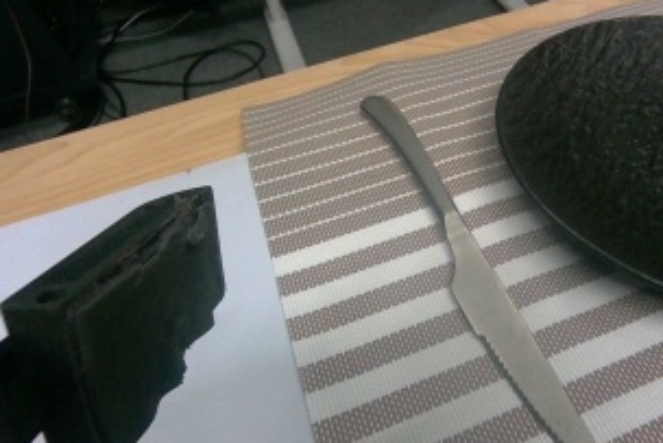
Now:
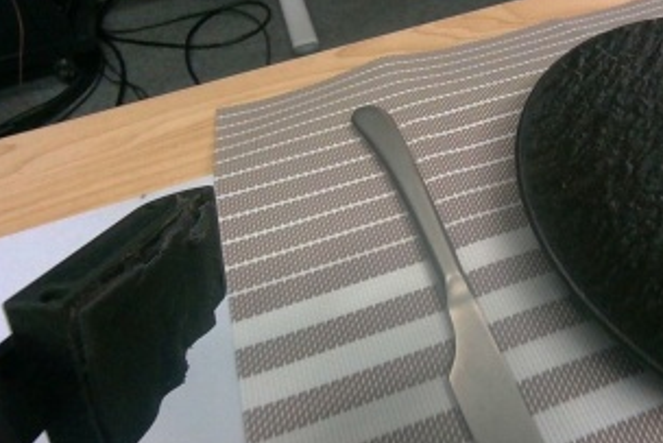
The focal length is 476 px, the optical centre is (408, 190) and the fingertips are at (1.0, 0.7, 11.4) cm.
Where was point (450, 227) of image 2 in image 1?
[446, 181]
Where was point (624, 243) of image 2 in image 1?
[585, 182]
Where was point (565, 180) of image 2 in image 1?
[537, 139]
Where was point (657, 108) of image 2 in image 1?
[609, 87]
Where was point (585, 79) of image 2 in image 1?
[550, 67]
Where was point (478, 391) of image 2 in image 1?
[474, 295]
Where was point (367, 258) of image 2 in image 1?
[379, 207]
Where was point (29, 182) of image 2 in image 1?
[84, 169]
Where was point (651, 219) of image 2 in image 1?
[605, 166]
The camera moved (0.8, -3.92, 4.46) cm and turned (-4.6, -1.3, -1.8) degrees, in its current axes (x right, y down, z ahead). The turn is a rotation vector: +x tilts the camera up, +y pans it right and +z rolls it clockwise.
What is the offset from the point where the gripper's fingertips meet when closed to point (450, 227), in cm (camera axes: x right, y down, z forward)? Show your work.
Match in image 1: (446, 181)
Lens distortion: small
Without the rotation = (446, 181) rotated by (4.6, 1.3, 1.8) degrees = (458, 144)
Disparity in y = 144 - 227 = -83 px
Pixels from centre = 144 - 190 = -46 px
Depth = (focal length * move down - pixels from centre * move ahead) / disparity = (476 * (-3.92) - (-46) * 4.46) / (-83) = (-1865.92 - (-205.16)) / (-83) = -1660.76 / (-83) = 20.0 cm
Right of the camera = (x - centre x) * depth / focal length = (450 - 408) * 20.0 / 476 = 1.8 cm
Down from the camera = (y - centre y) * depth / focal length = (227 - 190) * 20.0 / 476 = 1.6 cm
Offset = (right, down, depth) - fingertips = (1.8, 1.6, 20.0) - (1.0, 0.7, 11.4) = (0.8, 0.9, 8.6) cm
If I closed now, would that point be between the fingertips? no
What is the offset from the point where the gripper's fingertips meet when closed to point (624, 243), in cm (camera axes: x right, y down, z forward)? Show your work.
Match in image 1: (585, 182)
Lens distortion: small
Without the rotation = (585, 182) rotated by (4.6, 1.3, 1.8) degrees = (599, 149)
Disparity in y = 149 - 243 = -94 px
Pixels from centre = 149 - 190 = -41 px
Depth = (focal length * move down - pixels from centre * move ahead) / disparity = (476 * (-3.92) - (-41) * 4.46) / (-94) = (-1865.92 - (-182.86)) / (-94) = -1683.06 / (-94) = 17.9 cm
Right of the camera = (x - centre x) * depth / focal length = (624 - 408) * 17.9 / 476 = 8.1 cm
Down from the camera = (y - centre y) * depth / focal length = (243 - 190) * 17.9 / 476 = 2.0 cm
Offset = (right, down, depth) - fingertips = (8.1, 2.0, 17.9) - (1.0, 0.7, 11.4) = (7.1, 1.3, 6.5) cm
If I closed now, would that point be between the fingertips? no
